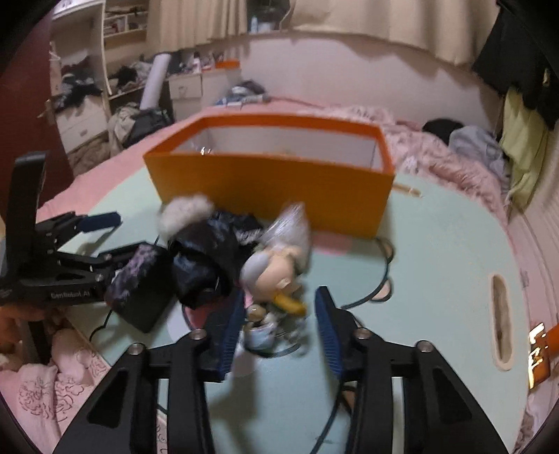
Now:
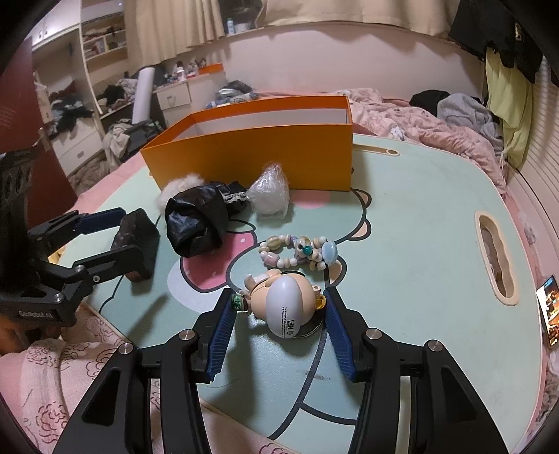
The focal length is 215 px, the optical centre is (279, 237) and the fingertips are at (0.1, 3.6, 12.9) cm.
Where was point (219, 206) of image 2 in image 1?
[232, 249]
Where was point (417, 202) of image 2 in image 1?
[438, 259]
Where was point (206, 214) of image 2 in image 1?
[218, 261]
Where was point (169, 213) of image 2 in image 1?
[174, 254]
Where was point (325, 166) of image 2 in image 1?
[354, 212]
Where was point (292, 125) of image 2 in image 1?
[321, 161]
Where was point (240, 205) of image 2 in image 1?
[256, 245]
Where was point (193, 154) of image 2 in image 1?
[202, 170]
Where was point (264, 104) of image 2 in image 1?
[284, 119]
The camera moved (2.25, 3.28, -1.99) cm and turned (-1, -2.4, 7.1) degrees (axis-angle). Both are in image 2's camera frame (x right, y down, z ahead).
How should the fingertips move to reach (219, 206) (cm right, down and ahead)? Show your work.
In image 1: (232, 249)
Lens distortion: small
With the camera's turn undone = (232, 249) rotated by (1, 2.4, -7.1) degrees = (243, 250)
Parallax in y = 250 - 206 = 44 px
Pixels from centre = 250 - 237 = 13 px
Depth = (focal length * move down - pixels from centre * move ahead) / parallax = (215 * 3.28 - 13 * (-1.99)) / 44 = (705.2 - (-25.87)) / 44 = 731.07 / 44 = 16.6 cm
Right of the camera: about -4.8 cm
Down from the camera: about -2.4 cm
Offset = (right, down, depth) - fingertips = (-4.8, -2.4, 16.6) - (0.1, 3.6, 12.9) = (-4.9, -6.0, 3.7) cm
Between the fingers? no
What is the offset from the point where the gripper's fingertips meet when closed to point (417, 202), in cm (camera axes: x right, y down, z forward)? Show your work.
In image 1: (438, 259)
Lens distortion: too large to triangulate
Estimated depth: about 17.4 cm
Right of the camera: about 13.2 cm
Down from the camera: about -3.4 cm
Offset = (right, down, depth) - fingertips = (13.2, -3.4, 17.4) - (0.1, 3.6, 12.9) = (13.1, -7.0, 4.5) cm
Between the fingers? no
